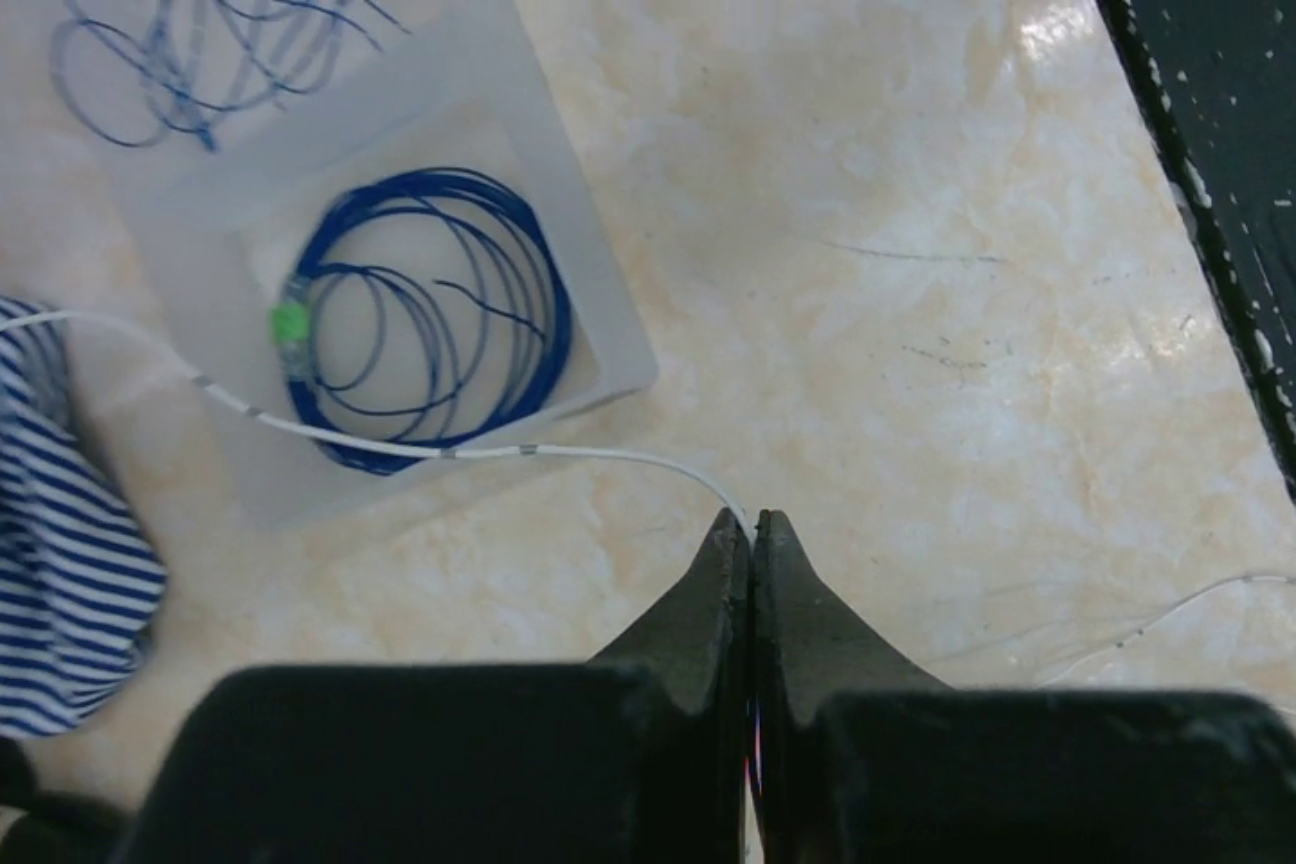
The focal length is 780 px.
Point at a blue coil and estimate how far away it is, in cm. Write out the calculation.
Position in the image: (533, 319)
Endpoints: (375, 184), (461, 444)
Apparent size = √((461 - 375)² + (444 - 184)²) = 274 px
Actual size ≈ 11.9 cm
Depth = focal length · actual size / apparent size = 780 · 11.9 / 274 = 33.9 cm
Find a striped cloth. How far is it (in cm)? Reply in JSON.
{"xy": [72, 576], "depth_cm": 37.1}
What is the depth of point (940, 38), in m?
0.290
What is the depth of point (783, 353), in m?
0.316
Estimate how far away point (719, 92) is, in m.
0.310
